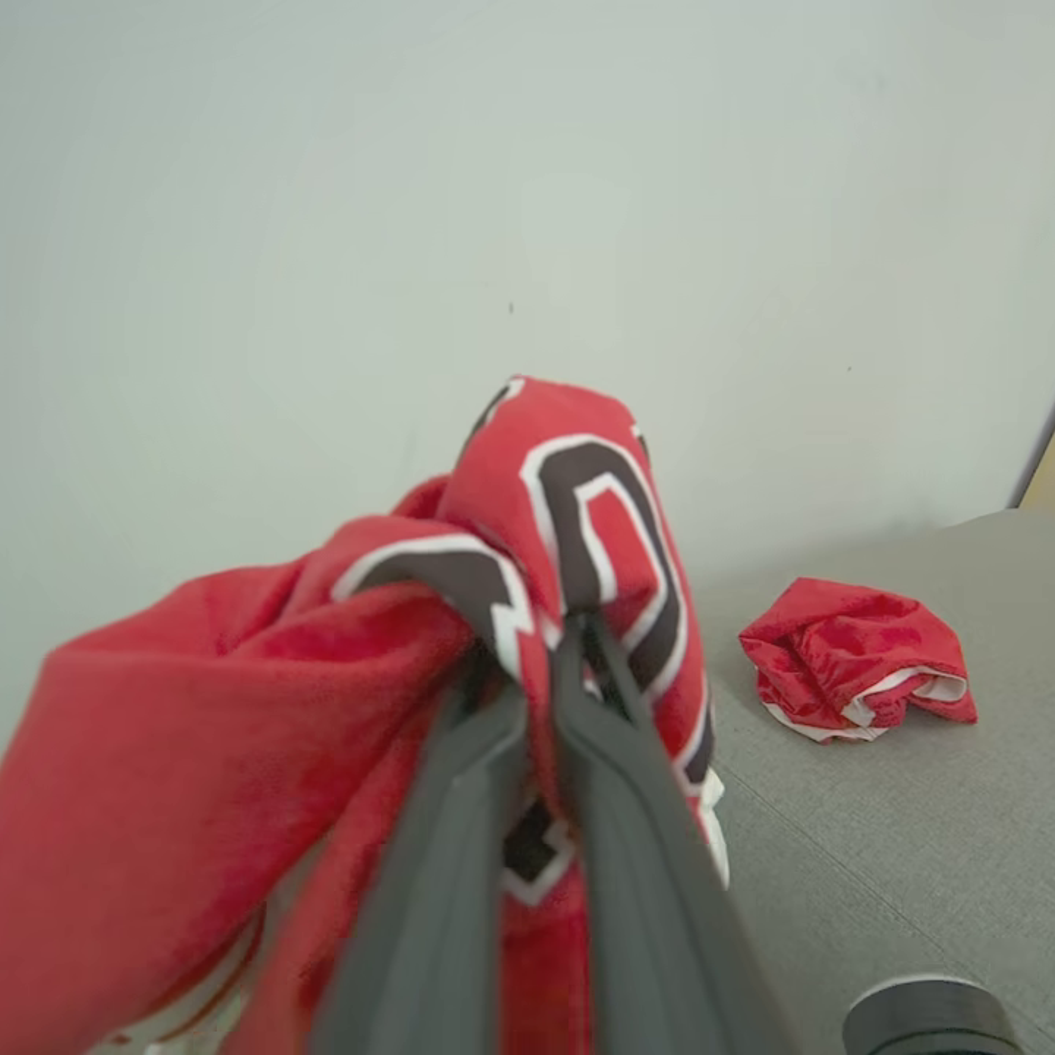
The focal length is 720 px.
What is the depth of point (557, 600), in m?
0.091
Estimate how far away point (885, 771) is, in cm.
51.9
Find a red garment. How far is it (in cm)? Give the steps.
Pixel: (856, 654)
Edge pixels: (757, 672), (955, 638)
Apparent size = sqrt((955 - 757)^2 + (672 - 638)^2) = 201 px
Real size: about 14.5 cm
Distance from the camera = focal length * real size / apparent size = 720 * 14.5 / 201 = 51.9 cm
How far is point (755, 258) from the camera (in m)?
0.735
